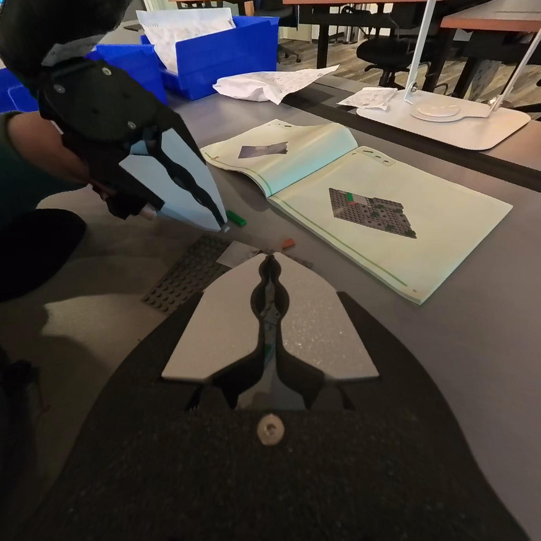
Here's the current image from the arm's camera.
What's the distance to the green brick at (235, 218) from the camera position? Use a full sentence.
In this image, the depth of the green brick at (235, 218) is roughly 26.6 cm.
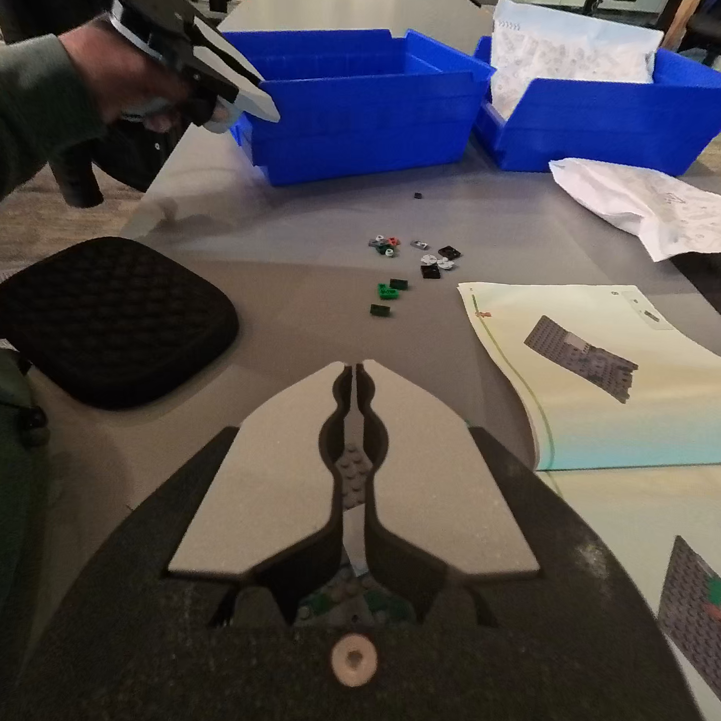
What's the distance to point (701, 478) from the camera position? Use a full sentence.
In this image, the depth of point (701, 478) is roughly 23.5 cm.
